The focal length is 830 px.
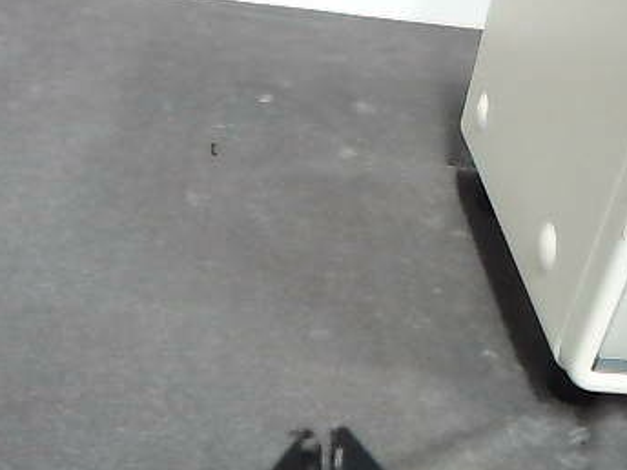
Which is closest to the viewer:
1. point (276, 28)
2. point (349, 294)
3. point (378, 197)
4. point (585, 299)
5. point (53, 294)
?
point (585, 299)

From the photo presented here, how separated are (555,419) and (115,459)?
0.158m

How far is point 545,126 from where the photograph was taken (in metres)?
0.319

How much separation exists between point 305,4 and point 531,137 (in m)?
0.401

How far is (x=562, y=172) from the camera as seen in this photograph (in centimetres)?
29.8

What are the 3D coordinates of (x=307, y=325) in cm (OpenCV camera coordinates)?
(-0.3, 3.7, 33.6)

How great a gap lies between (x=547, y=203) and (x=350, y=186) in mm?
148

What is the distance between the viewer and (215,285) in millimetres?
351

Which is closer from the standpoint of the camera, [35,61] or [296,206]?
[296,206]

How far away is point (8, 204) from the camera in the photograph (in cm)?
38.3

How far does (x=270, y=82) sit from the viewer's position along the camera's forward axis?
550 mm

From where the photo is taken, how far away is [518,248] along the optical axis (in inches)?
13.24

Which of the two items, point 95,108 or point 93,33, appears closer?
point 95,108

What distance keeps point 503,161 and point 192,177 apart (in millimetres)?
159

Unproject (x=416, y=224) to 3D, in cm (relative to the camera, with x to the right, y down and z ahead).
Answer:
(5.2, -0.5, 41.5)

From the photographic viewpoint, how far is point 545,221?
0.310 m

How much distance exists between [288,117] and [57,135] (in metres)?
0.137

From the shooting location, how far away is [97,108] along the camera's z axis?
1.585ft

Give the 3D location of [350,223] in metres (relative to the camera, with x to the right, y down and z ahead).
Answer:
(0.019, -0.006, 0.409)

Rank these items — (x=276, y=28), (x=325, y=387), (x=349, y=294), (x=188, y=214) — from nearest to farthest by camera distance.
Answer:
(x=325, y=387) < (x=349, y=294) < (x=188, y=214) < (x=276, y=28)

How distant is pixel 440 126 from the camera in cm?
52.6

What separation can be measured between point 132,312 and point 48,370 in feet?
0.145

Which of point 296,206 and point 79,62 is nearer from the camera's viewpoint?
point 296,206
